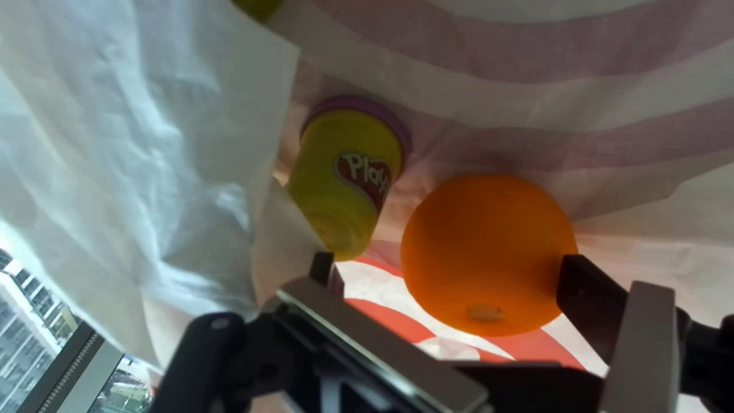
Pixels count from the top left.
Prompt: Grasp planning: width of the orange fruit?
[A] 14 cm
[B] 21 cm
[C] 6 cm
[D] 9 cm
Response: C

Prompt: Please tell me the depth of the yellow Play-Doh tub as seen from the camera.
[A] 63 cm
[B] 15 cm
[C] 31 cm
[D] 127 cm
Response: B

